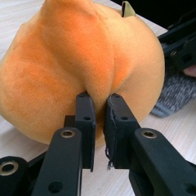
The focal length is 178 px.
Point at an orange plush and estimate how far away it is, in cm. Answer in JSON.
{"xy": [64, 61], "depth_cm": 9.9}
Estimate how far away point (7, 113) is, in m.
0.118
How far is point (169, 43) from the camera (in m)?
0.215
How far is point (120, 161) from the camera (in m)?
0.082
